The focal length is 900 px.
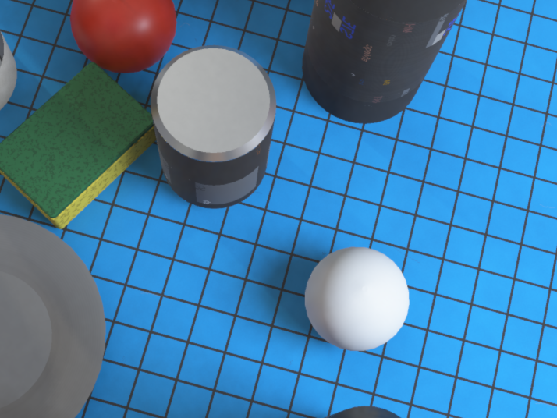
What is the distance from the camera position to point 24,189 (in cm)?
57.9

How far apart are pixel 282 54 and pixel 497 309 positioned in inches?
9.36

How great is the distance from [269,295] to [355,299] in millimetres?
83

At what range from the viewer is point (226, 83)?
0.528 m

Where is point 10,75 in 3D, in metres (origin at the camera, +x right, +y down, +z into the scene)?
(-0.186, -0.093, 0.620)

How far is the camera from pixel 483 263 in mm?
622

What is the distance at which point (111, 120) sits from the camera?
59.6 centimetres

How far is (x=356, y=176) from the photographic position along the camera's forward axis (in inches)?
24.94

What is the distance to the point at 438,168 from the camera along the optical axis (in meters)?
0.639

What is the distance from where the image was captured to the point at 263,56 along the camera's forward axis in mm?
654

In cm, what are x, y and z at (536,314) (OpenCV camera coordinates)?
(17.7, 7.3, 61.5)

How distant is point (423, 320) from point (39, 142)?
28.3cm

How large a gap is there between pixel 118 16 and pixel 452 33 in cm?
24.9

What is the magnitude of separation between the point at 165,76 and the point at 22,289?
0.180 m

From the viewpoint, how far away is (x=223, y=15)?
2.167 feet

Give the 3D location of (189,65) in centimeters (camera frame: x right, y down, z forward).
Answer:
(-5.3, -8.5, 52.9)

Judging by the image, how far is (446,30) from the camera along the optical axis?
0.530 meters

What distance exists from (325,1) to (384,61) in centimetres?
5.1
